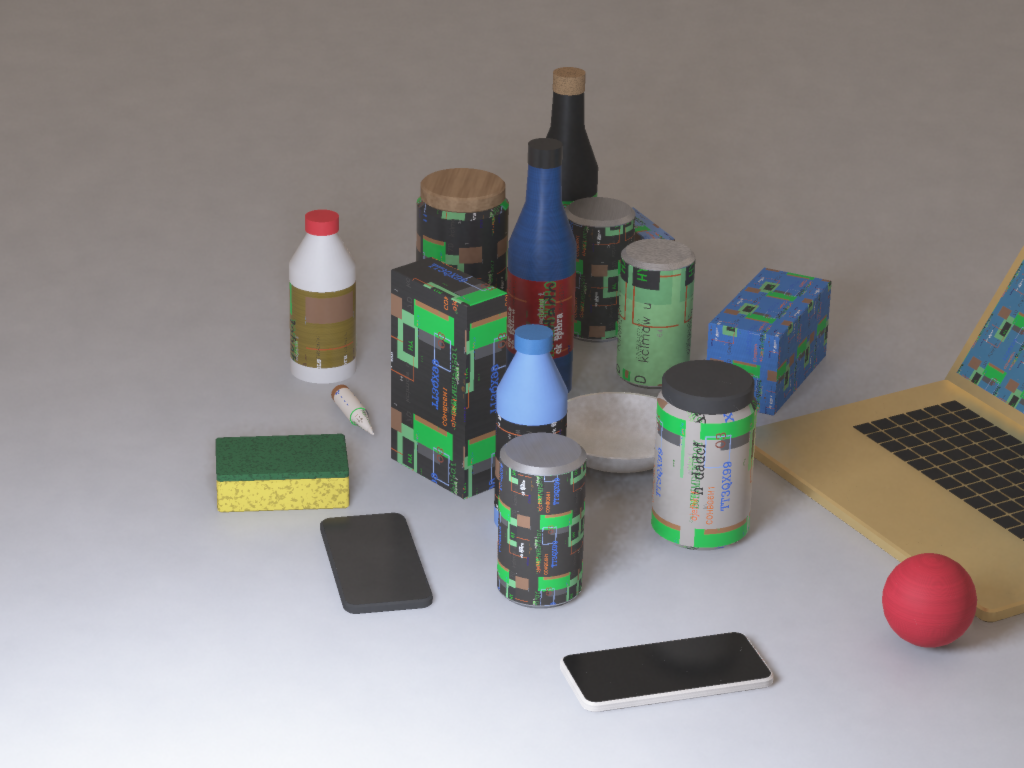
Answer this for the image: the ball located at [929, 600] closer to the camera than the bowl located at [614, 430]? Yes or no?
Yes.

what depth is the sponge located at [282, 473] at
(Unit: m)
2.21 m.

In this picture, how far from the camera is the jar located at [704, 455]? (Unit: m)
2.14 m.

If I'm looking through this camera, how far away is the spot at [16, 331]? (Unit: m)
2.53 m.

